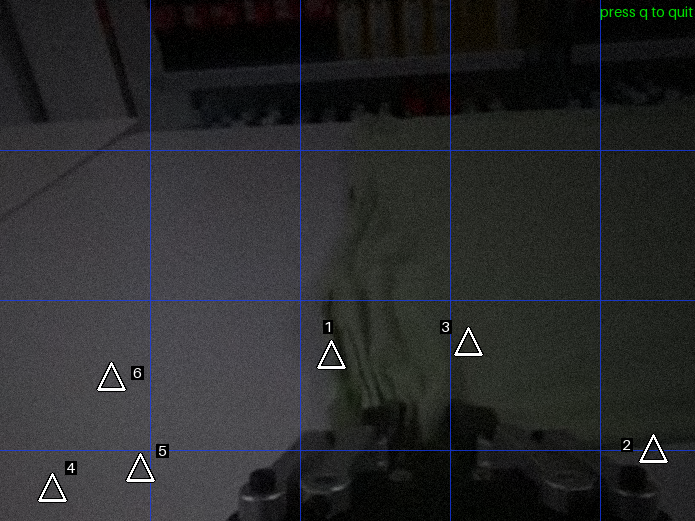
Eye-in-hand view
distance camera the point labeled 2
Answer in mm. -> approx. 225mm
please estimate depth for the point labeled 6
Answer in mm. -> approx. 268mm
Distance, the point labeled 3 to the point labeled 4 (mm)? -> approx. 183mm
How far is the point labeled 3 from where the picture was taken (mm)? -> approx. 267mm
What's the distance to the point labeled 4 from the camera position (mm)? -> approx. 217mm
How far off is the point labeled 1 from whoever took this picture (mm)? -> approx. 273mm
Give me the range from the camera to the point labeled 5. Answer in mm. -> approx. 222mm
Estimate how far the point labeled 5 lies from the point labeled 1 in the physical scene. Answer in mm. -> approx. 95mm
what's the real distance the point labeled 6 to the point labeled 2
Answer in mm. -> approx. 245mm
